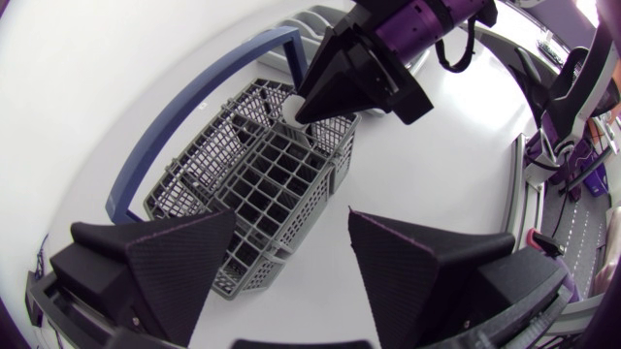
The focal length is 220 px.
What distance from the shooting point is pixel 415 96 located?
0.098 m

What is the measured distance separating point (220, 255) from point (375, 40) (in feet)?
0.490

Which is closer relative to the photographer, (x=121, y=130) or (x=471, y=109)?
(x=471, y=109)

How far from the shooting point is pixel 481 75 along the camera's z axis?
1.355ft

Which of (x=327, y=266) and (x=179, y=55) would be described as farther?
(x=179, y=55)

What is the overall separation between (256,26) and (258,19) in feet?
0.193

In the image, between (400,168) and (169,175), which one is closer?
(169,175)

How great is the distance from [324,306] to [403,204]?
177 mm

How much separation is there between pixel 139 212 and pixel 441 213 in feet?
1.677

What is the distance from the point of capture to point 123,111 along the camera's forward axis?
1.597 ft

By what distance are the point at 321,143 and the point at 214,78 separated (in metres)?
0.121

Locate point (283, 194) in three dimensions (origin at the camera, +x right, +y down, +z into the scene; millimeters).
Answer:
(-15, 32, 191)

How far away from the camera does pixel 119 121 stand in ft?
1.538

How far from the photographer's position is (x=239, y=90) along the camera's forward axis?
1.454ft

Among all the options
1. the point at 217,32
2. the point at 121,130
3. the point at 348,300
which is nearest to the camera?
the point at 348,300

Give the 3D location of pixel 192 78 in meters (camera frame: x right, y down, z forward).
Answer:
(-0.285, -0.210, 0.501)

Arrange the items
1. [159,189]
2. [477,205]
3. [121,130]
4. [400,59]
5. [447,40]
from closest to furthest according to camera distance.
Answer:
1. [400,59]
2. [159,189]
3. [477,205]
4. [121,130]
5. [447,40]

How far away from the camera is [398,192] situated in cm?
29.6

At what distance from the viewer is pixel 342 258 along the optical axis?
10.27 inches

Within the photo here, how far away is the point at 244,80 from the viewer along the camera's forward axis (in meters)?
0.460

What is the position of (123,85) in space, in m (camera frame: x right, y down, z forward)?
(-0.506, -0.206, 0.451)

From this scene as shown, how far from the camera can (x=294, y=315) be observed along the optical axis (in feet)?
0.745

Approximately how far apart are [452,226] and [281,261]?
0.246 meters
